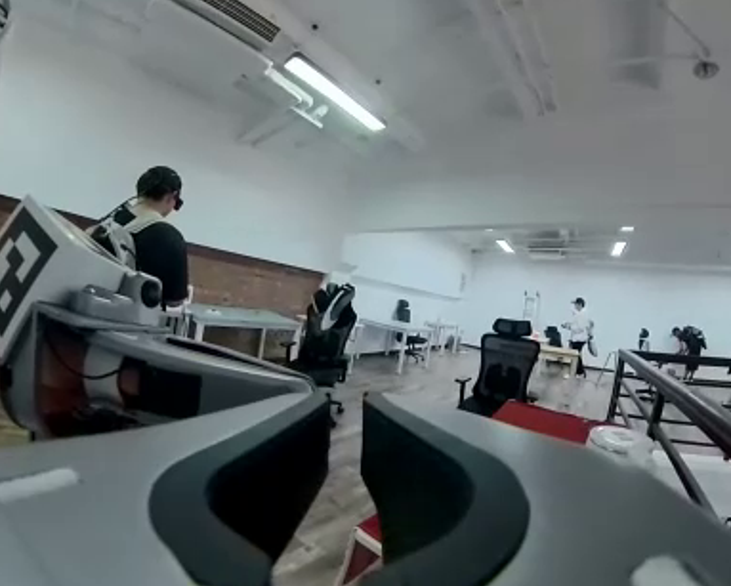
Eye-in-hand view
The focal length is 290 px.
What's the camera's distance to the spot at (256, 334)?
334 centimetres
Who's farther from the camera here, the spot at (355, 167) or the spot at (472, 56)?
the spot at (355, 167)
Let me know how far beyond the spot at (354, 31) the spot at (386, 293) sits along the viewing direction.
329 centimetres
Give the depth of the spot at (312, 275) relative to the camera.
384 centimetres
